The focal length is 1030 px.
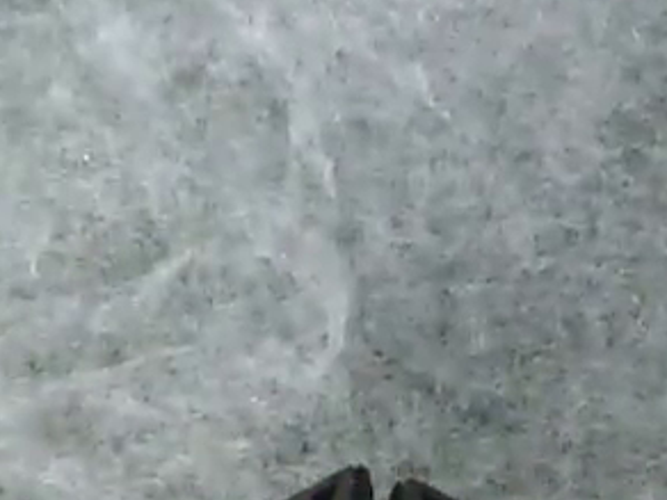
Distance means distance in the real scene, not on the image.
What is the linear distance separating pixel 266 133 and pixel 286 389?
41mm

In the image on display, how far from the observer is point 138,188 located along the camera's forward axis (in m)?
0.171

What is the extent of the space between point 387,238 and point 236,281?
0.025 meters

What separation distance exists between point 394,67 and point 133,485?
78 mm

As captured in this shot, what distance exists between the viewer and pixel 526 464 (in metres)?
0.157

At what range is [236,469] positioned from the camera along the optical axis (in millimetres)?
160

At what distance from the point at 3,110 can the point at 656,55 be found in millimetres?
106

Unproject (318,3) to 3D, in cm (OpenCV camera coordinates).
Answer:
(-0.2, -4.0, 17.3)

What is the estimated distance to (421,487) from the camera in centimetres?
12.8

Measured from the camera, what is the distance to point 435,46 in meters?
0.171

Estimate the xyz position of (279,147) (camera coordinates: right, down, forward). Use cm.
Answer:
(-0.8, -1.6, 16.9)

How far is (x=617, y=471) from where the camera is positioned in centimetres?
15.6

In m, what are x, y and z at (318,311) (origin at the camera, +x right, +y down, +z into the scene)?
(-0.002, 0.010, 0.164)

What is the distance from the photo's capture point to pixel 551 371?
16.0 cm

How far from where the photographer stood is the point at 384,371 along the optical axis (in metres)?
0.162

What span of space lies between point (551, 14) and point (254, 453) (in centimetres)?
8.6

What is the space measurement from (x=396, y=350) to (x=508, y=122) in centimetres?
4.1

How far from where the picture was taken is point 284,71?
0.171m
